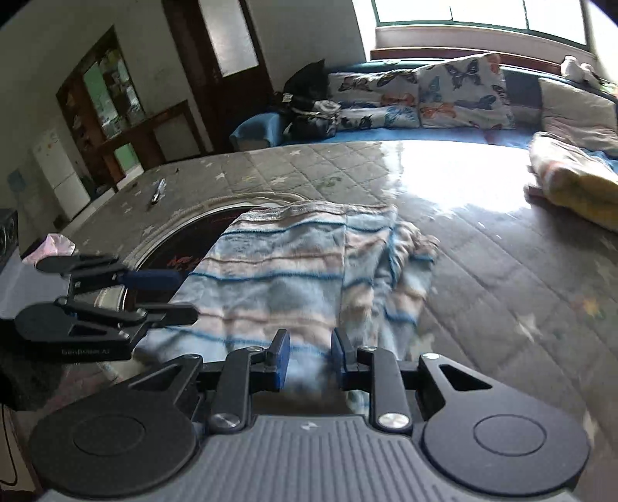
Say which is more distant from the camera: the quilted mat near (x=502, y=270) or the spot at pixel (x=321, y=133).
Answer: The spot at pixel (x=321, y=133).
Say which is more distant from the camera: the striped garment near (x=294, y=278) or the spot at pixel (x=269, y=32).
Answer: The spot at pixel (x=269, y=32).
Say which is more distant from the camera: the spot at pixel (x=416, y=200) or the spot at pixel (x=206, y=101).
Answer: The spot at pixel (x=206, y=101).
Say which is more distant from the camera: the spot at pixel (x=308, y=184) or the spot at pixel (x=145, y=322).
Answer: The spot at pixel (x=308, y=184).
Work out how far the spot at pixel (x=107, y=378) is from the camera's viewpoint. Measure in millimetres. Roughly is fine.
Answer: Approximately 214 millimetres.
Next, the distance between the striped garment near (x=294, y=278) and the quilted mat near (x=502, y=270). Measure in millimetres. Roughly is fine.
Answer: Approximately 176 millimetres.
